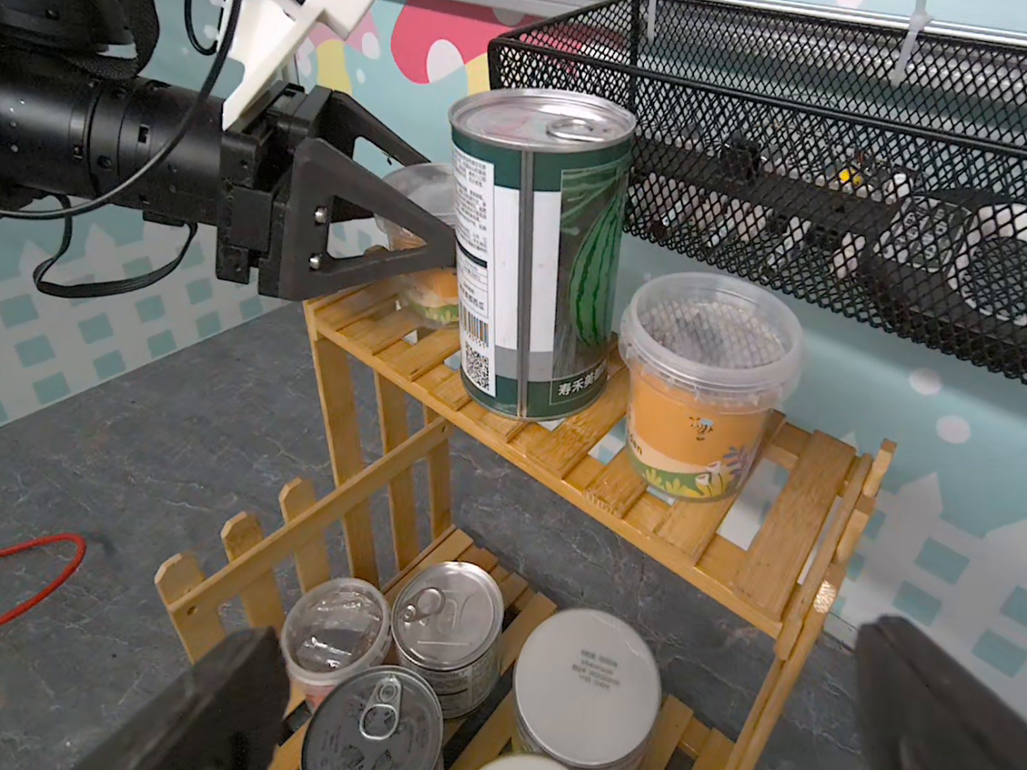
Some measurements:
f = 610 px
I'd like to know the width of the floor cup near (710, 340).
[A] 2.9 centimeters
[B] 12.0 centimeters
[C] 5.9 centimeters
C
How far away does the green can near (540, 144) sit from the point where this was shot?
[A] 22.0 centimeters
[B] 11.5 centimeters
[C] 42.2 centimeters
A
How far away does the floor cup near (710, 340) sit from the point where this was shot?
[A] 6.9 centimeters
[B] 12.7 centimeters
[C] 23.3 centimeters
C
